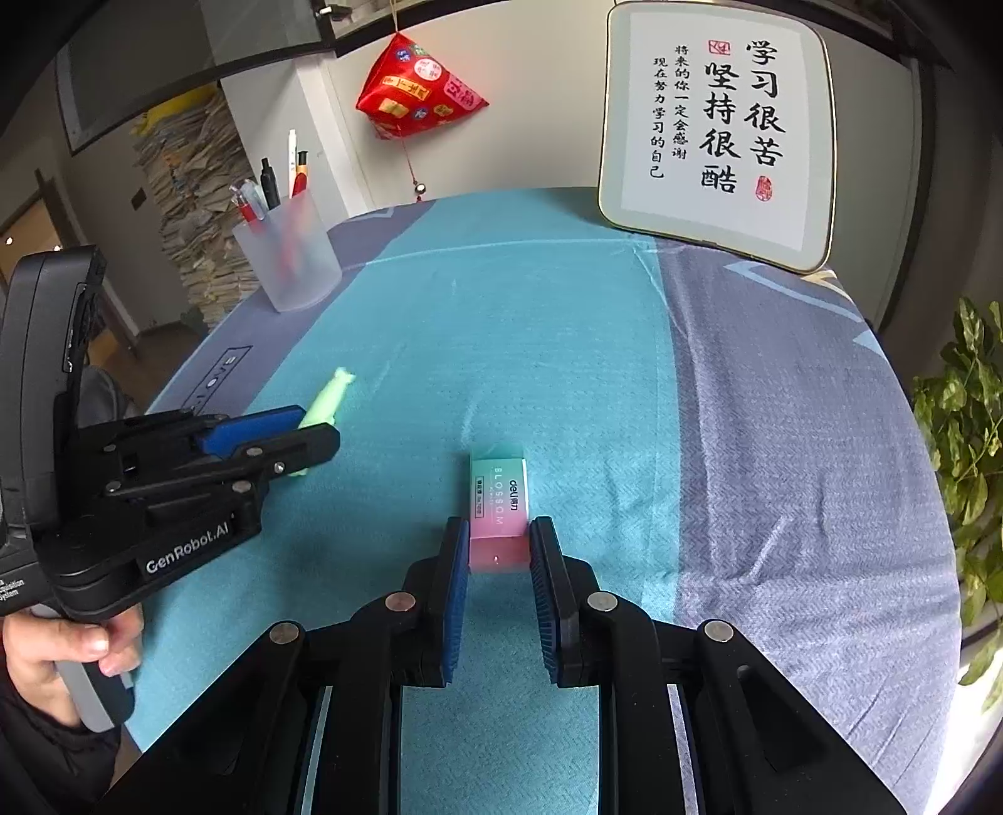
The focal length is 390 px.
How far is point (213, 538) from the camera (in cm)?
9.5
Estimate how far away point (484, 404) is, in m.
0.176
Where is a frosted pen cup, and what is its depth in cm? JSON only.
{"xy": [287, 247], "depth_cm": 25.4}
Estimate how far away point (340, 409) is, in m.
0.195
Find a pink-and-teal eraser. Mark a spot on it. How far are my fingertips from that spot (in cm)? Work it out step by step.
Where the fingertips would meet: pixel (501, 535), depth ~ 12.9 cm
Pink-and-teal eraser: pixel (499, 499), depth ~ 12.7 cm
Forward = object depth - fingertip depth = 12.7 - 12.9 = -0.2 cm
Right of the fingertips ~ 0.0 cm
Down from the fingertips ~ -1.3 cm
Distance = sqrt(forward**2 + right**2 + down**2) = sqrt((-0.2)**2 + 0.0**2 + (-1.3)**2) = 1.3 cm
